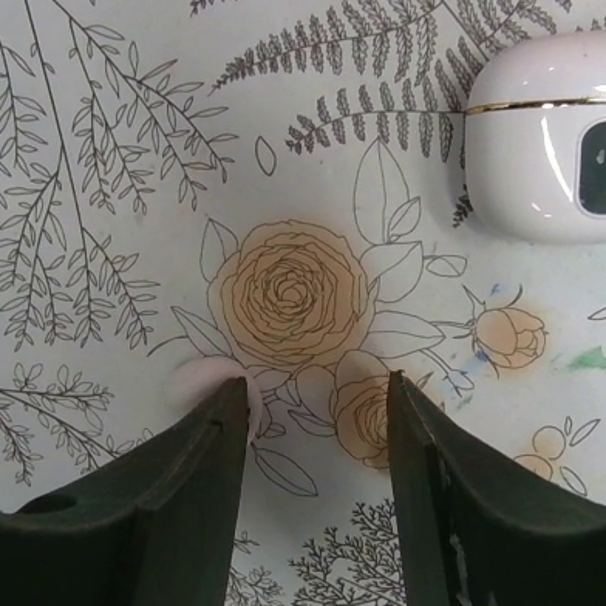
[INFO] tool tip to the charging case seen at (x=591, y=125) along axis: 2.8 centimetres
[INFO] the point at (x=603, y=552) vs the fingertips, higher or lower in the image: lower
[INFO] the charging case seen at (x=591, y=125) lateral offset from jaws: 5.6 centimetres right
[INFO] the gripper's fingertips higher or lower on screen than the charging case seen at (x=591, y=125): lower
